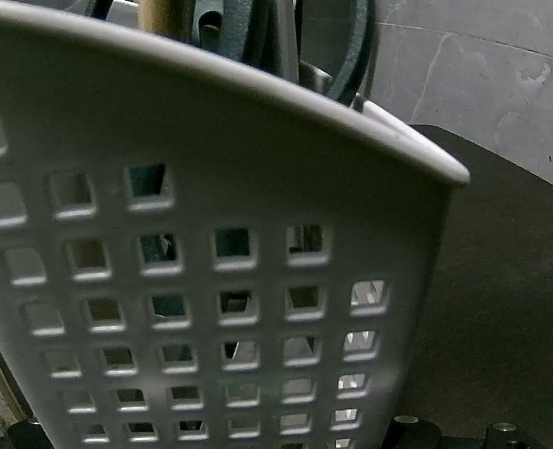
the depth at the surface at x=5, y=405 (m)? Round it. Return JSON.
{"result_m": 0.85}

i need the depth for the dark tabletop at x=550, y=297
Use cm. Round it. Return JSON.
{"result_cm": 26}

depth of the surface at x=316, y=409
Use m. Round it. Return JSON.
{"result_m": 0.08}

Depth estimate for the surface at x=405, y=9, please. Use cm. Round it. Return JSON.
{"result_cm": 63}

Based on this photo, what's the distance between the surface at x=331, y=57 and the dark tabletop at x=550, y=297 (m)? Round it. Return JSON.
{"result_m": 0.63}

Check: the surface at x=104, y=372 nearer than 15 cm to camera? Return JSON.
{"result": true}

